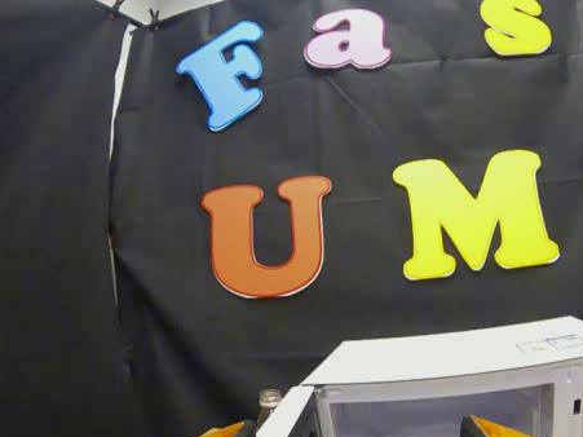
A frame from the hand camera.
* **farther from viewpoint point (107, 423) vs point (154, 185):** point (154, 185)
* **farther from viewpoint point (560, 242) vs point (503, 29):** point (503, 29)
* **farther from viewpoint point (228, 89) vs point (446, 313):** point (228, 89)
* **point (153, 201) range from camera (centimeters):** 98
